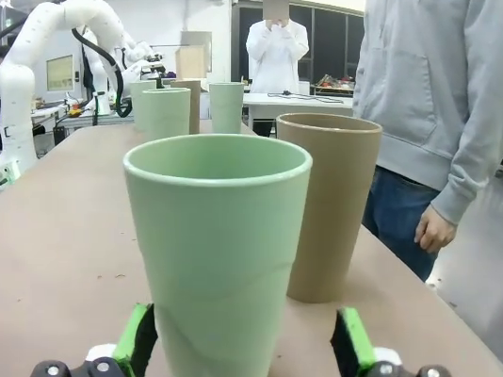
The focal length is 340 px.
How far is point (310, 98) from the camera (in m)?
2.261
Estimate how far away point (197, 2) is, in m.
5.086
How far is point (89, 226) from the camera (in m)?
0.435
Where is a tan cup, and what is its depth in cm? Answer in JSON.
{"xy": [328, 212], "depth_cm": 25.7}
